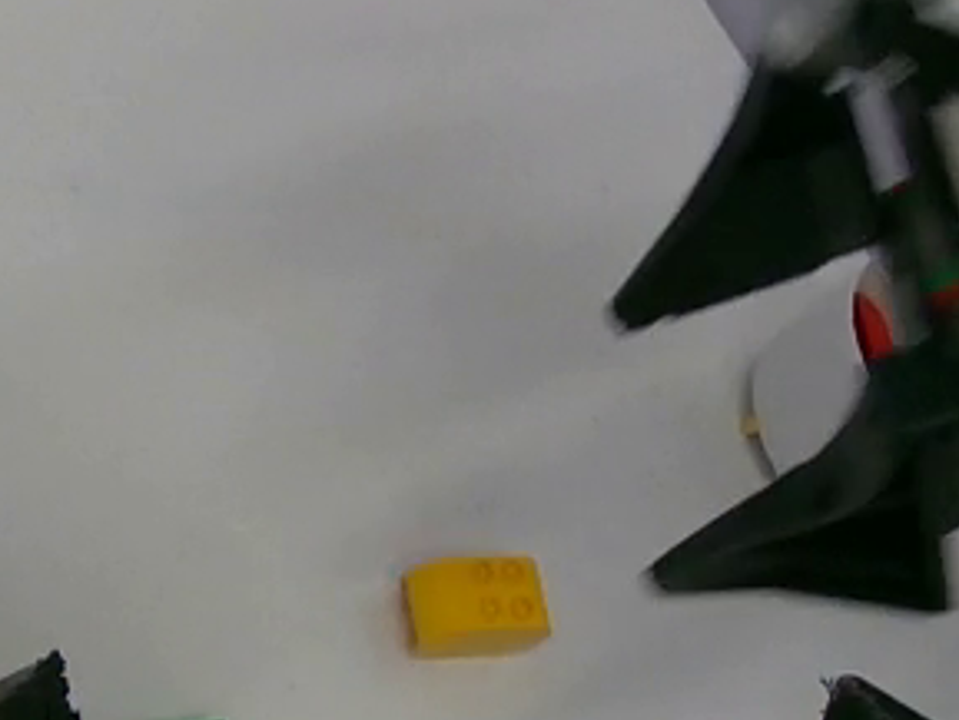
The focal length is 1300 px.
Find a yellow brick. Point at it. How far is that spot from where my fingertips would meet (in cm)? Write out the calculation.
Where the fingertips would meet: at (438, 693), depth ≈ 14.9 cm
Yellow brick: at (469, 605), depth ≈ 52.5 cm
Ahead = object depth - fingertip depth = 52.5 - 14.9 = 37.6 cm
Right of the fingertips ≈ -0.2 cm
Down from the fingertips ≈ 0.9 cm
Straight-line distance = sqrt(ahead^2 + right^2 + down^2) = sqrt(37.6^2 + (-0.2)^2 + 0.9^2) = 37.6 cm
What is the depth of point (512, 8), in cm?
76.4
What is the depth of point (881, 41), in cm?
24.6
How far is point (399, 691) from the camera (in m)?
0.533
